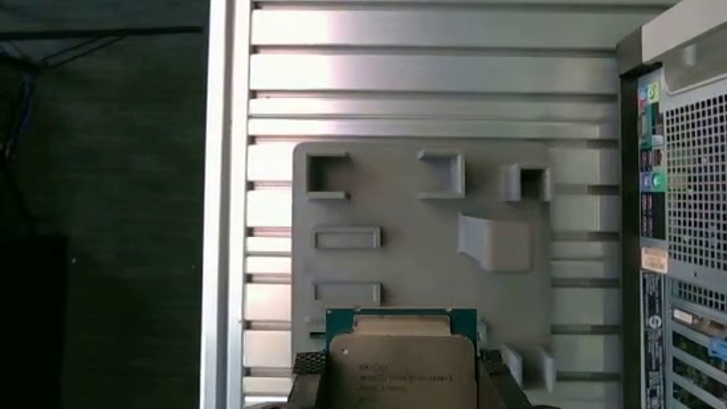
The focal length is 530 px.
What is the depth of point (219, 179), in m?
0.454
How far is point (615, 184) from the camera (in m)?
0.450
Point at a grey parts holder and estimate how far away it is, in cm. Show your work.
Location: (432, 232)
Opposite edges: (293, 253), (550, 256)
Size in pixels = sqrt((550 - 293)^2 + (256 - 253)^2) = 257 px
Real size: about 21.7 cm
Depth = focal length * real size / size in pixels = 530 * 21.7 / 257 = 44.8 cm
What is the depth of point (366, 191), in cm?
44.7
